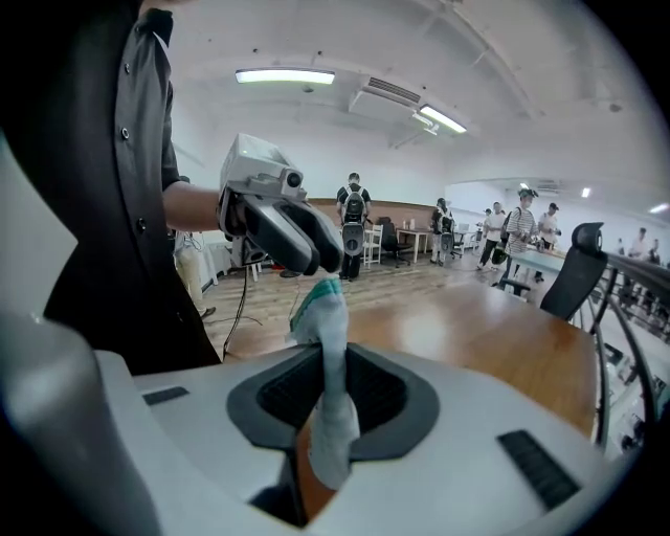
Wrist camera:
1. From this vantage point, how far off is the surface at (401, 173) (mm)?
about 3351 mm
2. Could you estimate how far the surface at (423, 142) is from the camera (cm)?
about 321.9 cm
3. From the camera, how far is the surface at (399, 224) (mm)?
about 3777 mm
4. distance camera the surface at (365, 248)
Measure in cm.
about 330.8 cm
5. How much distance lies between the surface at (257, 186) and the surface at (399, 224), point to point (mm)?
about 4120 mm
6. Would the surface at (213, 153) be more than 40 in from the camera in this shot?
yes
